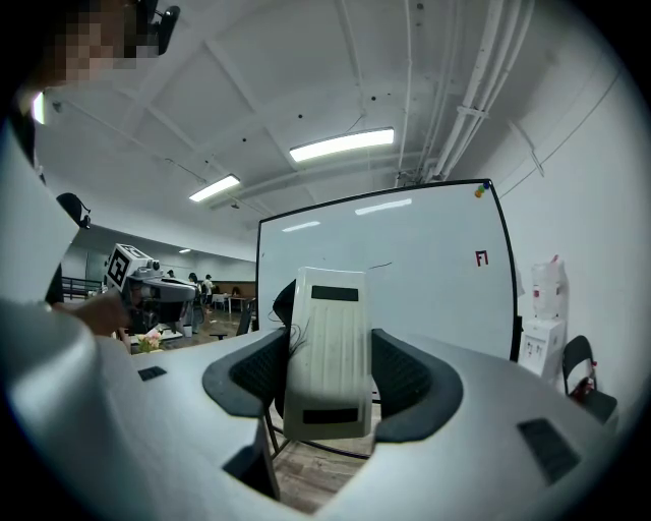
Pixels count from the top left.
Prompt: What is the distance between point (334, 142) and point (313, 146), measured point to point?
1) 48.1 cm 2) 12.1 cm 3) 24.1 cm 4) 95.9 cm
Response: 3)

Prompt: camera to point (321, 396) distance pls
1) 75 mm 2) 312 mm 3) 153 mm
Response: 1)

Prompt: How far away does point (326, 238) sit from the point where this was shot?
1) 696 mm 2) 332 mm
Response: 1)

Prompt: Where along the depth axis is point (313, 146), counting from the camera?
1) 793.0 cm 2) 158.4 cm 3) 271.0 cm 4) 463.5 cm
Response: 2)

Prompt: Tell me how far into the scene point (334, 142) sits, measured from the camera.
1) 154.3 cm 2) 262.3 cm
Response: 1)

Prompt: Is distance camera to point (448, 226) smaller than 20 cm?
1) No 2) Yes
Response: 1)

